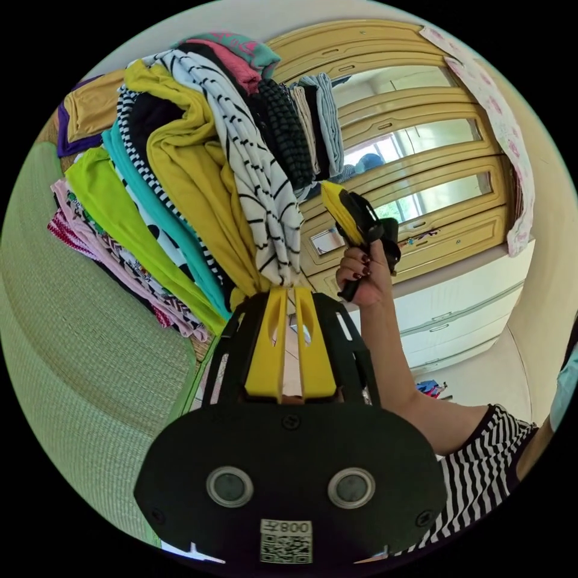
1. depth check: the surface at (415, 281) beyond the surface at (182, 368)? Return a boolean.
True
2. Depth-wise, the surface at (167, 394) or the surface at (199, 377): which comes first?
That's the surface at (167, 394).
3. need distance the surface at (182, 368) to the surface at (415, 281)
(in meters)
roughly 1.723 metres
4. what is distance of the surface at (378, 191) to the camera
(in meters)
About 0.918 metres.
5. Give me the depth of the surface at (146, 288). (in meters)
0.325 metres.
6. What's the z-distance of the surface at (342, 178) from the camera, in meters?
It's roughly 0.907 metres from the lens.
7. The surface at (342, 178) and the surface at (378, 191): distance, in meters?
0.255 metres or so.
